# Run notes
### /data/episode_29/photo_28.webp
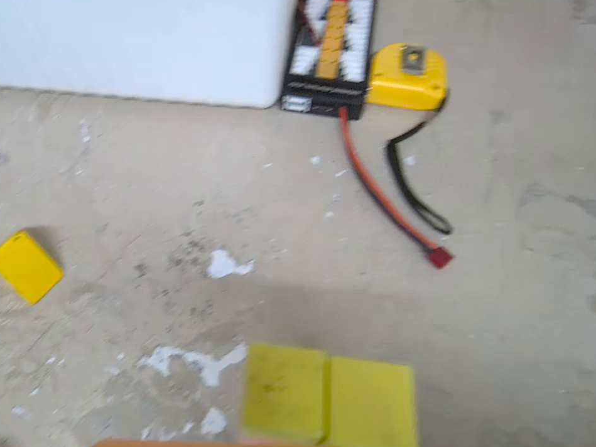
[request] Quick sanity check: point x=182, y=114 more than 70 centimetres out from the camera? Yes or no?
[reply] No.
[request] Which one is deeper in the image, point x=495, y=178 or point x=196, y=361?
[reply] Point x=495, y=178.
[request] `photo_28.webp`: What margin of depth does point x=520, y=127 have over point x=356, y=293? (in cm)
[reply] Approximately 9.0 centimetres.
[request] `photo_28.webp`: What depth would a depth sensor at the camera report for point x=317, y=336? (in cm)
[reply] Approximately 27.4 centimetres.
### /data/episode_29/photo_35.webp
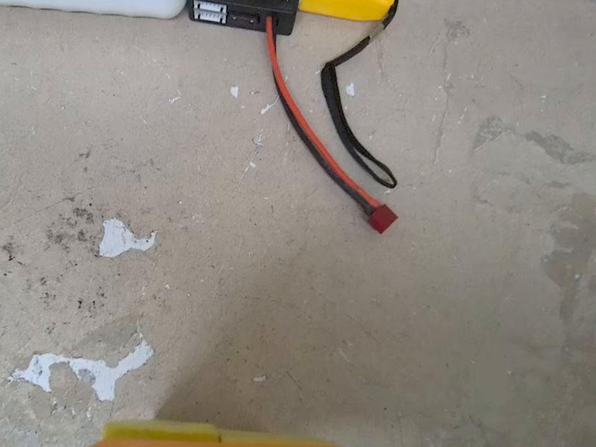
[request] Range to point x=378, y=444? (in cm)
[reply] Approximately 21.0 centimetres.
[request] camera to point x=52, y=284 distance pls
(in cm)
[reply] Approximately 20.0 centimetres.
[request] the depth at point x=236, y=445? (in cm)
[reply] Approximately 9.1 centimetres.
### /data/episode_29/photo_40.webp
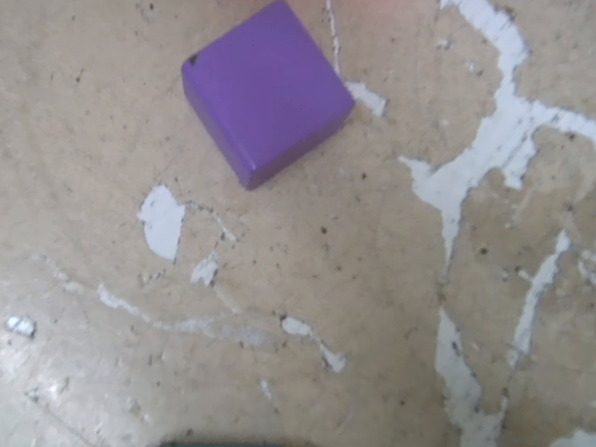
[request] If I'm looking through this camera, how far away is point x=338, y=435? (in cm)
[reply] Approximately 10.3 centimetres.
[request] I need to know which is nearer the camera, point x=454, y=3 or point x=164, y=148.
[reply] Point x=164, y=148.
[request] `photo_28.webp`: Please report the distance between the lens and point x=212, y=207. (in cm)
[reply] Approximately 31.5 centimetres.
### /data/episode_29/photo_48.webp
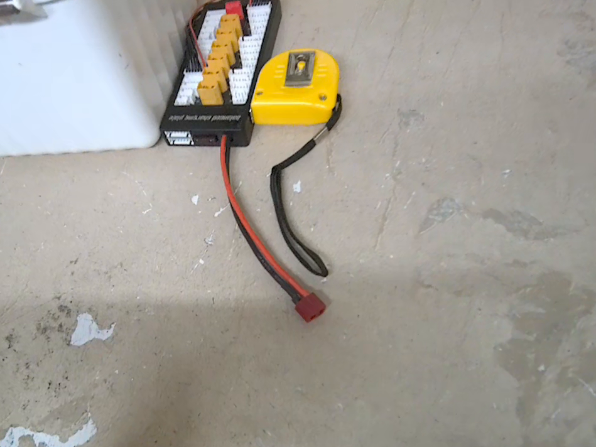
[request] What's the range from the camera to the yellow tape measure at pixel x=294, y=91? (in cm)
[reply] Approximately 30.4 centimetres.
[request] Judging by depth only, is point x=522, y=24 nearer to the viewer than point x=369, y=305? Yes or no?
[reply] No.
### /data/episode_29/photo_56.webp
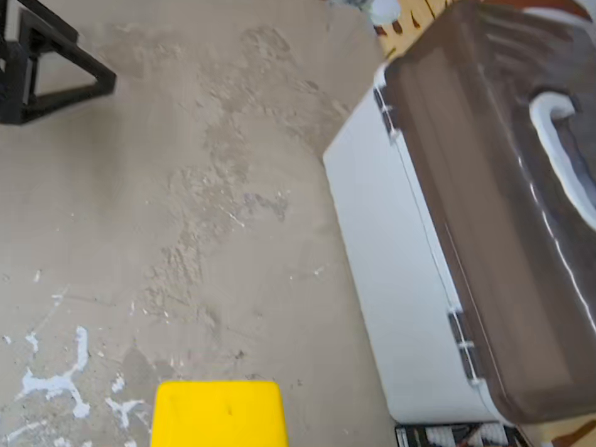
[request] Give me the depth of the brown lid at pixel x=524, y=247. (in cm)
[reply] Approximately 34.4 centimetres.
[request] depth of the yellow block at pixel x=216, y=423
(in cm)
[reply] Approximately 8.8 centimetres.
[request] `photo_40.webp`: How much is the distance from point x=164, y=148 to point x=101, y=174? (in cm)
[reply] Approximately 1.8 centimetres.
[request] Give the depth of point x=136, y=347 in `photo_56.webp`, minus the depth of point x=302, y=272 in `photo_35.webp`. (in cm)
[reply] 12.4 centimetres.
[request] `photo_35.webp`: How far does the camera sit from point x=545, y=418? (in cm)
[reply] Approximately 23.3 centimetres.
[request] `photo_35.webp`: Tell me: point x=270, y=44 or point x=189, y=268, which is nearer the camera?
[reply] Point x=189, y=268.
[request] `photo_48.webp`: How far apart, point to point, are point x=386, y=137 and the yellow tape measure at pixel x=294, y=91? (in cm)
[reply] Approximately 6.8 centimetres.
